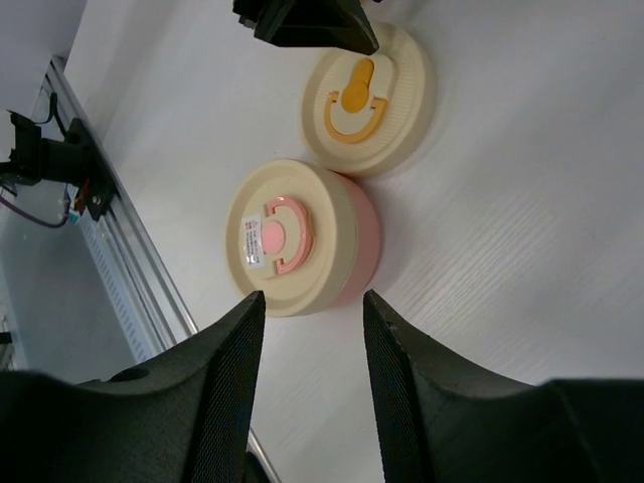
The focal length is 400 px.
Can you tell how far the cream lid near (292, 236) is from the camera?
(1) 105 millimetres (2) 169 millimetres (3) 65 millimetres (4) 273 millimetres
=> (4) 273 millimetres
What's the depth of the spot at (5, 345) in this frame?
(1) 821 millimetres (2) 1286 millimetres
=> (1) 821 millimetres
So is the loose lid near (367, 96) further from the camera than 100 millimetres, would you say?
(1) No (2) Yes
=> (2) Yes
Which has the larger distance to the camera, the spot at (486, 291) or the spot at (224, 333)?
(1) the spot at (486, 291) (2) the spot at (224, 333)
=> (1) the spot at (486, 291)
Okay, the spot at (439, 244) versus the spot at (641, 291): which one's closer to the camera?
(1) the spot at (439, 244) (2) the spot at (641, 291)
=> (2) the spot at (641, 291)
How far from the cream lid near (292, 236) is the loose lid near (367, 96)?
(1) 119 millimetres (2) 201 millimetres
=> (1) 119 millimetres
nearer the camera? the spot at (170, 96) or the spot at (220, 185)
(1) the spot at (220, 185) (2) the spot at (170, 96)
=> (1) the spot at (220, 185)
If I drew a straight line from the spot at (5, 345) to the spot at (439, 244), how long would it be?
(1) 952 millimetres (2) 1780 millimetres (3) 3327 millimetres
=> (1) 952 millimetres
